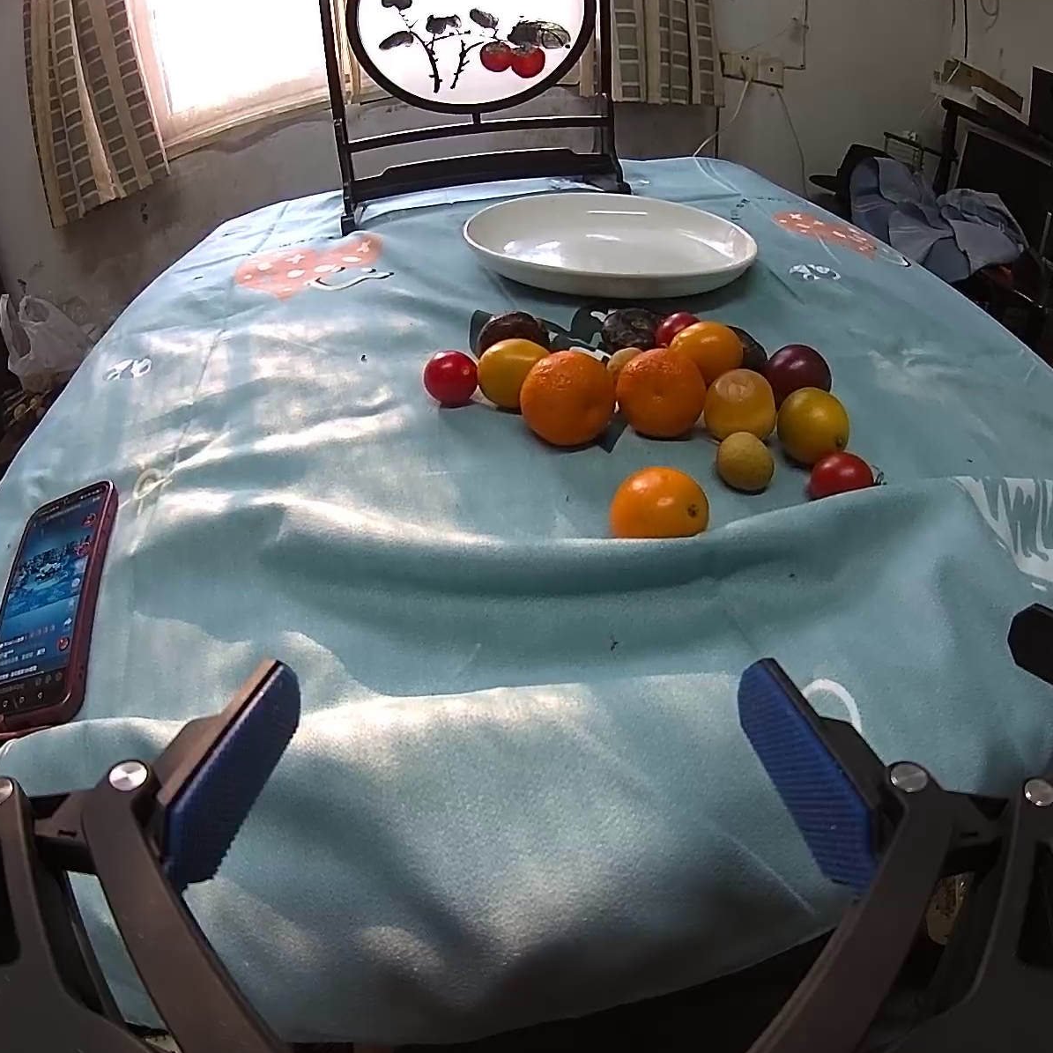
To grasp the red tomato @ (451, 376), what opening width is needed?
about 29 millimeters
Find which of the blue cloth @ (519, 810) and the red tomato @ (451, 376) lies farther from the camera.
the red tomato
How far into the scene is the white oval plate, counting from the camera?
about 458 millimeters
